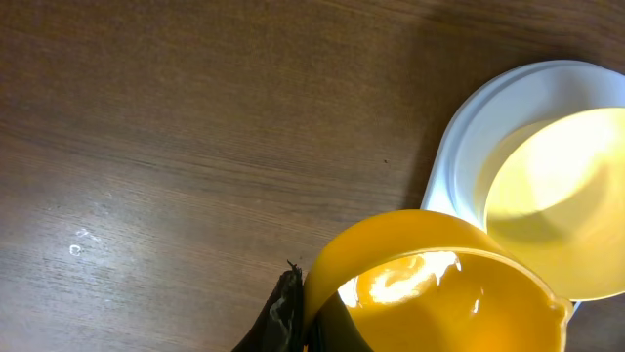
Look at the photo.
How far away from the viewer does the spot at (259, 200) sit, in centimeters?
approx. 28.1 centimeters
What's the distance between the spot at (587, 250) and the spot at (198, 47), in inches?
approx. 12.7 inches
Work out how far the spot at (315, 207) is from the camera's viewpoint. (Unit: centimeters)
approx. 27.9 centimeters
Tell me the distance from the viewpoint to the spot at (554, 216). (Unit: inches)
approx. 8.9 inches
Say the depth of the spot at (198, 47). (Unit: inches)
approx. 9.9 inches
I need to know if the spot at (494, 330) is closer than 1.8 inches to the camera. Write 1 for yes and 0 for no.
0
